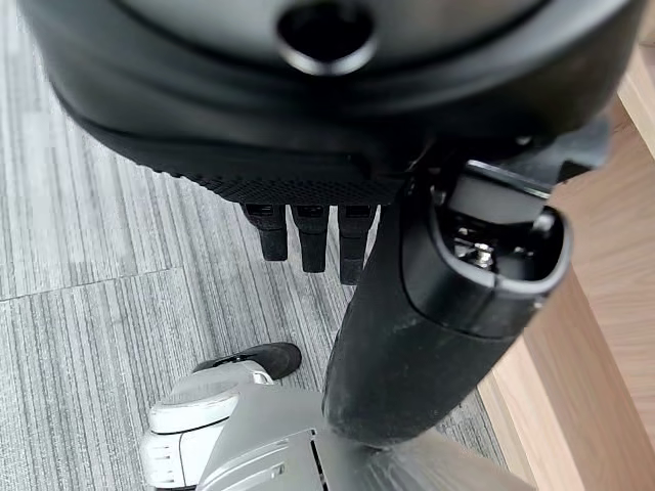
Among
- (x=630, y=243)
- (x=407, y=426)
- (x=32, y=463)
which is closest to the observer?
(x=407, y=426)

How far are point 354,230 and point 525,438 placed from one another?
1.996 feet

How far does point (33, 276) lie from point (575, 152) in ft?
2.185

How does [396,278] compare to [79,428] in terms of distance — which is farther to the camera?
[79,428]

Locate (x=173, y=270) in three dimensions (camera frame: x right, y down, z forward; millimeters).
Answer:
(-288, 21, 529)

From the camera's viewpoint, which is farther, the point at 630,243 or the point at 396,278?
the point at 630,243

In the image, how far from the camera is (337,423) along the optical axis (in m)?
0.103

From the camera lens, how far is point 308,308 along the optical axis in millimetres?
571

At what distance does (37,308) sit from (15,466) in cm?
21.7

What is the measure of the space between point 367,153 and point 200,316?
53.9 cm

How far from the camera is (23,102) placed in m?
0.533

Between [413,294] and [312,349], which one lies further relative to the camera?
[312,349]

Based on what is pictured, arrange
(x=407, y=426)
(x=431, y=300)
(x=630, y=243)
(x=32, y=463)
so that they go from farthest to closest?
(x=630, y=243)
(x=32, y=463)
(x=407, y=426)
(x=431, y=300)

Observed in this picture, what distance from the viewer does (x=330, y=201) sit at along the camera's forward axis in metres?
0.080

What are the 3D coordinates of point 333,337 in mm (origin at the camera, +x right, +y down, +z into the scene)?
(-17, 145, 569)

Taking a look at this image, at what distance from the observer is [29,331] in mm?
452

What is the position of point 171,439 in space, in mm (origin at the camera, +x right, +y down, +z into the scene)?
(-124, 132, 225)

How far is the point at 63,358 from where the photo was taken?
0.456 m

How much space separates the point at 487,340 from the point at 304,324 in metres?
0.522

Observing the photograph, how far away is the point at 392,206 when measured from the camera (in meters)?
0.067

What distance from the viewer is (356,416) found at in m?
0.091

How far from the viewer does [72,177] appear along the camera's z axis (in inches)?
20.69

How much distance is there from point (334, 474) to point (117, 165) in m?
0.639
